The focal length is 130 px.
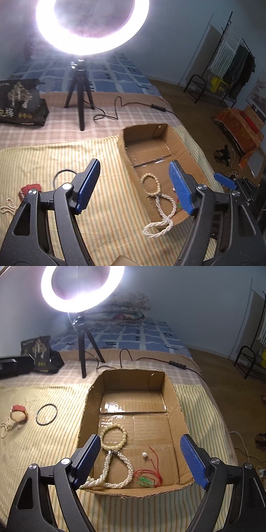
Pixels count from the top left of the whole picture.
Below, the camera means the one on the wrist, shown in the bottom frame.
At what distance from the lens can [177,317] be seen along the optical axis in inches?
49.56

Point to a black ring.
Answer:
(46, 414)

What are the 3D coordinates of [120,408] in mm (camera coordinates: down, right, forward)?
(21, -28, 293)

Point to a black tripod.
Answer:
(83, 351)

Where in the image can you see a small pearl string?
[6,428]

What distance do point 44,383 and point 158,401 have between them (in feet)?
1.276

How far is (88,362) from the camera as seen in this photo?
0.462 meters

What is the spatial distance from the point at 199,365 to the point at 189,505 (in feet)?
4.349

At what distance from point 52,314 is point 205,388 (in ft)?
3.863

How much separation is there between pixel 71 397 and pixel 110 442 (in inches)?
6.88

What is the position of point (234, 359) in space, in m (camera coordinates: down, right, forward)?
(-0.666, 1.637, 1.475)

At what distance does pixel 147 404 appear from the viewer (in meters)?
0.303

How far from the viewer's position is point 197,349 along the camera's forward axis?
4.997 ft

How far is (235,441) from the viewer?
1.873 feet

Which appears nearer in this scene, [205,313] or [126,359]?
[126,359]

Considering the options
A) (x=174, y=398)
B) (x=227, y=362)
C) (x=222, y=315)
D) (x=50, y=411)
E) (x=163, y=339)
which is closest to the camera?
(x=174, y=398)

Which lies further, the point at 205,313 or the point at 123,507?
the point at 205,313

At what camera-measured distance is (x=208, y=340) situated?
4.588ft

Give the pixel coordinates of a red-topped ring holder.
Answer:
[18,413]

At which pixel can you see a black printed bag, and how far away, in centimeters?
[38,353], 36.3 centimeters

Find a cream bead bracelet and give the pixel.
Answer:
(115, 437)

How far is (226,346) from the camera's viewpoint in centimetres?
138.6

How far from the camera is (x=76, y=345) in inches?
23.86
